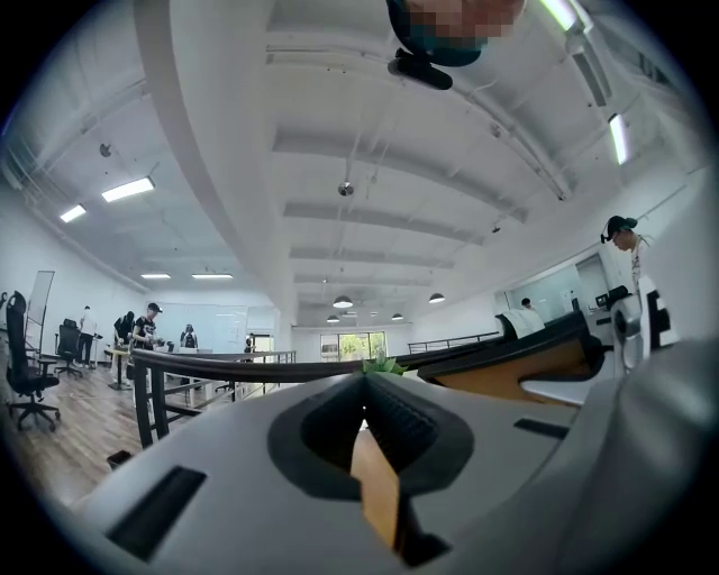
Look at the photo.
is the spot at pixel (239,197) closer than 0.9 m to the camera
no
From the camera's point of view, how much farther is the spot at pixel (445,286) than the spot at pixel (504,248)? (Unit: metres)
Depth difference is 1.45 m.
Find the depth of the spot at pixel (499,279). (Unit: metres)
4.09 m or so.
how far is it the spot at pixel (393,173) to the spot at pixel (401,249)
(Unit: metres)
2.41 m or so.
